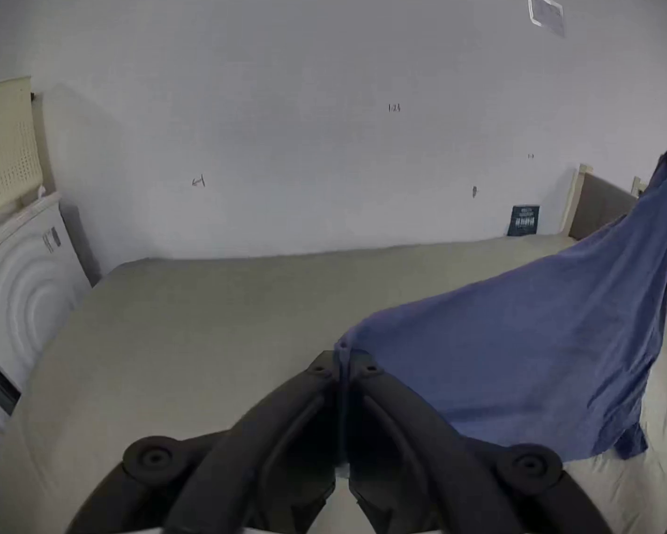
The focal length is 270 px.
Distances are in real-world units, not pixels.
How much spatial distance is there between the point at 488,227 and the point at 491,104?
49.0cm

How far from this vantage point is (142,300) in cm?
68.0

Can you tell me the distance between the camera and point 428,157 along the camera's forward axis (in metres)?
0.79

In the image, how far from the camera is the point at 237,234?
0.88m

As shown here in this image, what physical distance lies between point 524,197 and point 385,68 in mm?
772

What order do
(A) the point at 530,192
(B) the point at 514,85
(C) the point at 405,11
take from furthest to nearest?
1. (A) the point at 530,192
2. (B) the point at 514,85
3. (C) the point at 405,11

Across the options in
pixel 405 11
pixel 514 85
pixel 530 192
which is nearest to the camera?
pixel 405 11

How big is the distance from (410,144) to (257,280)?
63.9 centimetres

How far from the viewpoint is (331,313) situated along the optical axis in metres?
0.65

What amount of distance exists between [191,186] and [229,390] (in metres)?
0.65

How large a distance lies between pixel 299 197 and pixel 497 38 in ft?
2.97

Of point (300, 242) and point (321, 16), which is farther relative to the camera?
point (300, 242)

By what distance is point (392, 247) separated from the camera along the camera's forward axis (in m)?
0.92

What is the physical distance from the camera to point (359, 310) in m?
0.66

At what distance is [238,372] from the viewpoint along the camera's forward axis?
507mm

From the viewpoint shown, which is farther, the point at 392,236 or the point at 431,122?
the point at 392,236

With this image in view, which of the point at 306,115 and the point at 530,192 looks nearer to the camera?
the point at 306,115

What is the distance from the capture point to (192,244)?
88.5cm

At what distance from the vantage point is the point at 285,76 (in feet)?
2.06

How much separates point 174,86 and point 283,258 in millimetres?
674

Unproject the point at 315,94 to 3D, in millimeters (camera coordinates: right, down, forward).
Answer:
(-58, -499, 664)

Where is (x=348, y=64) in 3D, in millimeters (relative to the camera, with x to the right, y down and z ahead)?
(37, -584, 619)

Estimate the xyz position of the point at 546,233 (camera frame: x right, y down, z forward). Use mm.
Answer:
(1017, -140, 998)
